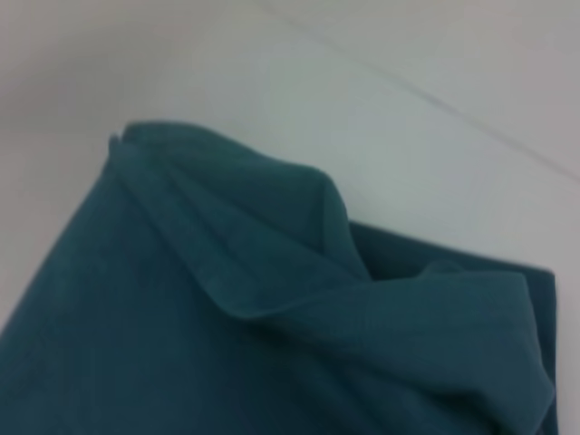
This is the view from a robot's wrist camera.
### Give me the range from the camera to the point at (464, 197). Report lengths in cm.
35.3cm

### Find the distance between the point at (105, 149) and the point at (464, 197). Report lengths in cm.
22.2cm

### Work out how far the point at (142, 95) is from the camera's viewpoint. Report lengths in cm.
34.3cm

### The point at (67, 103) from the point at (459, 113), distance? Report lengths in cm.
26.0cm

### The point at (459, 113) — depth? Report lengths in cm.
39.2cm

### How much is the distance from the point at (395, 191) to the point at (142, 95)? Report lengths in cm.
16.9cm

